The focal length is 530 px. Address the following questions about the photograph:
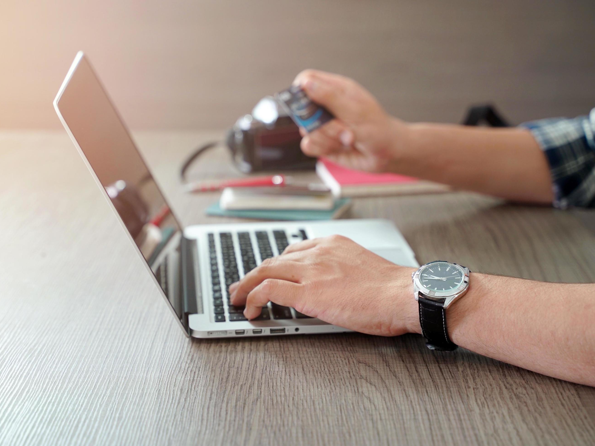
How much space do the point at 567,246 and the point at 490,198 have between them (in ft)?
0.75

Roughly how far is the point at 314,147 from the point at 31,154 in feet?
2.09

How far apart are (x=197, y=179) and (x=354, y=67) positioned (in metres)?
1.03

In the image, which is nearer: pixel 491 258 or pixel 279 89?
pixel 491 258

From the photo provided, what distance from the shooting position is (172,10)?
182 centimetres

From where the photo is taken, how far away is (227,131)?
1163mm

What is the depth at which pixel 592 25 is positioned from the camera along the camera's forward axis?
183cm

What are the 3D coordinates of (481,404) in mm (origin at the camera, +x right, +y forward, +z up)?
(174, 507, -171)

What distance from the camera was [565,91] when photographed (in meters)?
1.95

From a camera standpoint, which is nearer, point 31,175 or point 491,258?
point 491,258

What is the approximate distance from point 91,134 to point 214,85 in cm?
138

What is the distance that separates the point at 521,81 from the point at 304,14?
0.81 m

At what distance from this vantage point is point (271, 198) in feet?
3.07

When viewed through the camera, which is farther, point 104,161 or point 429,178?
point 429,178

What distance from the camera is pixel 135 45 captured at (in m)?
1.87

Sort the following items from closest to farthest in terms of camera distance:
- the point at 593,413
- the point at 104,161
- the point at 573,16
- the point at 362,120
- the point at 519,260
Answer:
the point at 593,413 → the point at 104,161 → the point at 519,260 → the point at 362,120 → the point at 573,16

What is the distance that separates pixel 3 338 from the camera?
0.61 metres

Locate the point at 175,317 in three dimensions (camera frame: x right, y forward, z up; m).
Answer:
(-0.13, 0.58, -0.10)

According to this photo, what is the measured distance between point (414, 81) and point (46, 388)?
1701 millimetres

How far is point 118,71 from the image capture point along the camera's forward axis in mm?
1907

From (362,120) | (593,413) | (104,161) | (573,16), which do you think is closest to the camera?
(593,413)

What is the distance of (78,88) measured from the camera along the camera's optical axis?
0.64 metres

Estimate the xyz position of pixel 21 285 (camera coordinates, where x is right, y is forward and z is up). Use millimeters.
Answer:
(-371, 710, -84)
